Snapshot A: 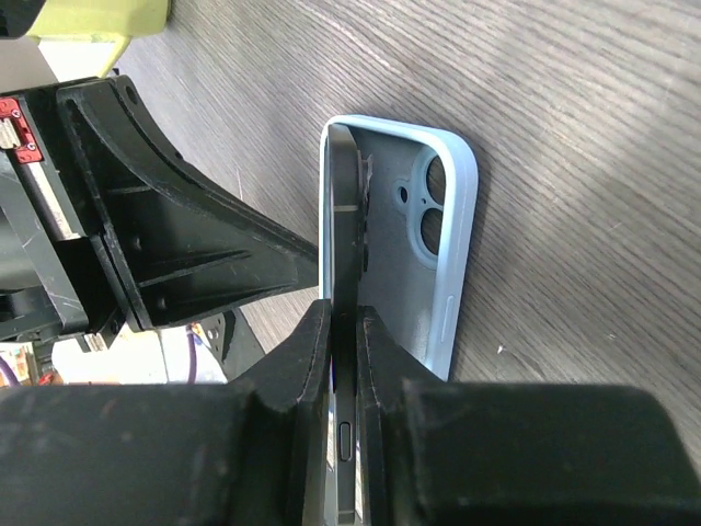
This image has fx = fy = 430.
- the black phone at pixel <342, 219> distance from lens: 10.9cm
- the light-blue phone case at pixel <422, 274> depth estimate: 15.7cm
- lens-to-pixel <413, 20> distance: 13.4cm
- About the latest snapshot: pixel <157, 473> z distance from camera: 3.0cm
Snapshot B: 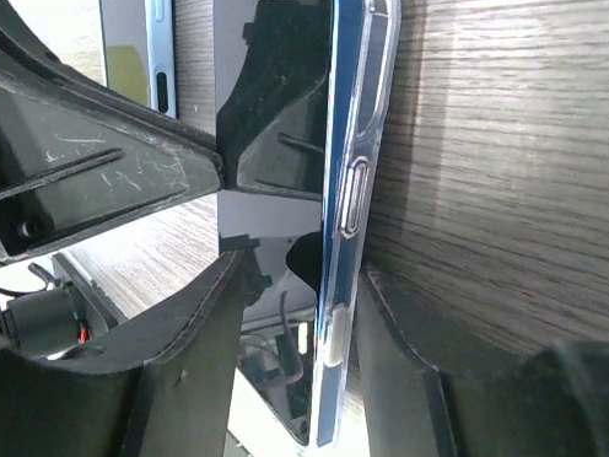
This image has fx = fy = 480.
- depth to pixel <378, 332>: 9.6cm
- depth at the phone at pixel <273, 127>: 13.6cm
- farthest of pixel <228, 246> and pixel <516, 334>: Pixel <228, 246>
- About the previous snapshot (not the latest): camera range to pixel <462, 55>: 12.3cm
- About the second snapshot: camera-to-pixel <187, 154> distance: 16.4cm
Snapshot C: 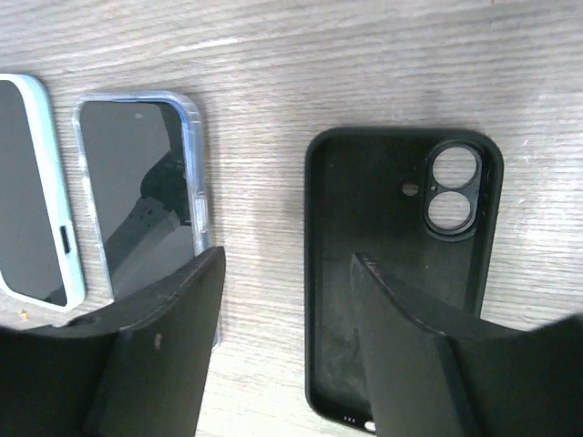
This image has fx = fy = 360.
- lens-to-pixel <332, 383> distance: 19.3cm
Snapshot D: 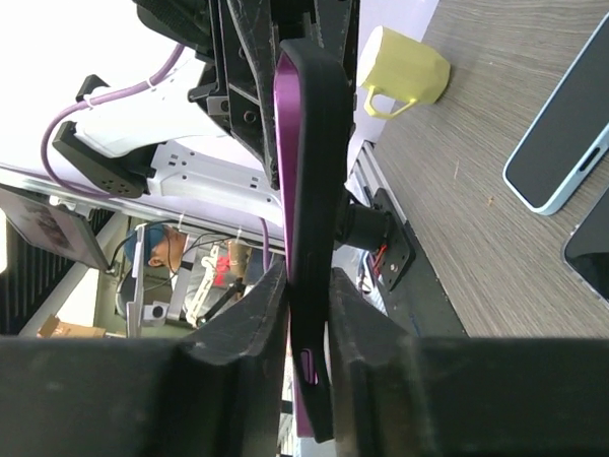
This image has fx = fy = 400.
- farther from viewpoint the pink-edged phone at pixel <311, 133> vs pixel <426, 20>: Pixel <426, 20>
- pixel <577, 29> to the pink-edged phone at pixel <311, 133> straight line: 35.7cm
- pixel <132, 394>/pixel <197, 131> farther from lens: Pixel <197, 131>
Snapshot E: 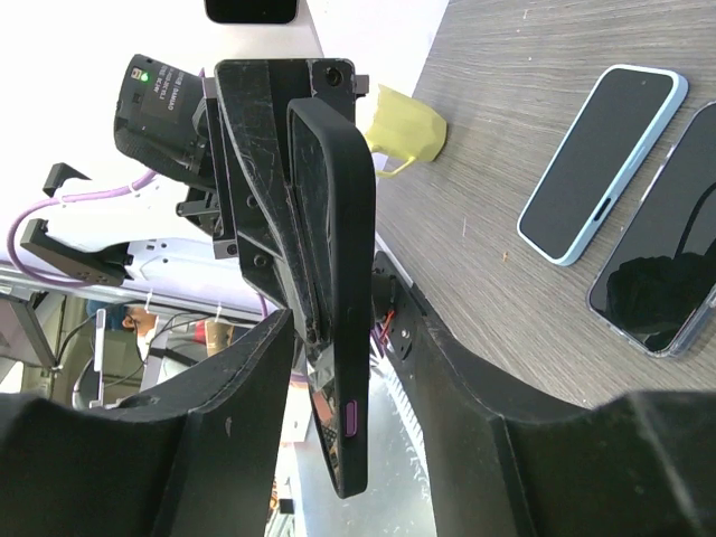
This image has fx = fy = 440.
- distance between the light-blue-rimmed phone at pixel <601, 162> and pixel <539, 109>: 12.4cm
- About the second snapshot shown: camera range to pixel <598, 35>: 8.7cm
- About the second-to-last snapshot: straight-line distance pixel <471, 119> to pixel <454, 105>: 5.9cm
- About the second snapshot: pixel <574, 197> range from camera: 9.7cm
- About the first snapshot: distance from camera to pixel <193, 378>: 41.8cm
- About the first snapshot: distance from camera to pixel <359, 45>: 15.6cm
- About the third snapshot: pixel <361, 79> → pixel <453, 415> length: 12.1cm
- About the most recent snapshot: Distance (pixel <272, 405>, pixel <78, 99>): 76.9cm
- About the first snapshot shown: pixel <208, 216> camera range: 17.3cm
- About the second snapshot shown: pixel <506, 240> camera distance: 11.1cm
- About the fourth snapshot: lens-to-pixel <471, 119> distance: 45.1cm
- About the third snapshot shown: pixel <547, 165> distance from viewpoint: 12.9cm
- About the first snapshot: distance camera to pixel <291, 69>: 19.6cm
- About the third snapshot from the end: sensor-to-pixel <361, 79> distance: 14.3cm
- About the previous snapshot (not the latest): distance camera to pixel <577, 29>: 32.4cm
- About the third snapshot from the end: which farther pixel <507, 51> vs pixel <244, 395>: Pixel <244, 395>
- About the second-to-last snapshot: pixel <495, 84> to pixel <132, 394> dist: 47.4cm
